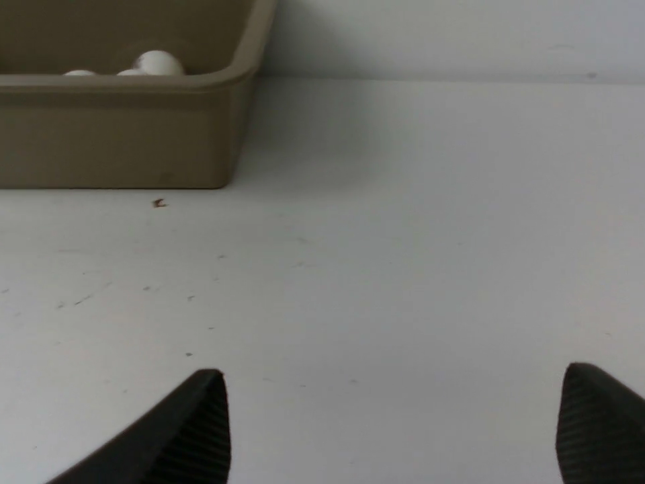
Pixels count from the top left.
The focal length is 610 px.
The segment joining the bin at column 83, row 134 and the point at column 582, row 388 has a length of 353 millimetres.
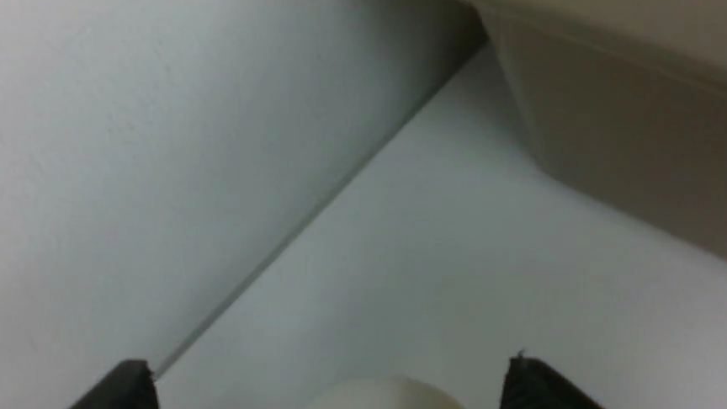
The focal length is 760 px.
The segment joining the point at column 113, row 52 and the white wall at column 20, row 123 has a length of 22 millimetres.
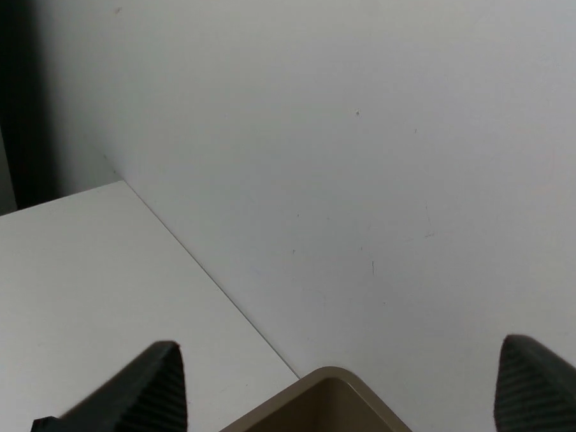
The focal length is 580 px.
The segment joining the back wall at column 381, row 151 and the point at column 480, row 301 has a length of 146 millimetres.
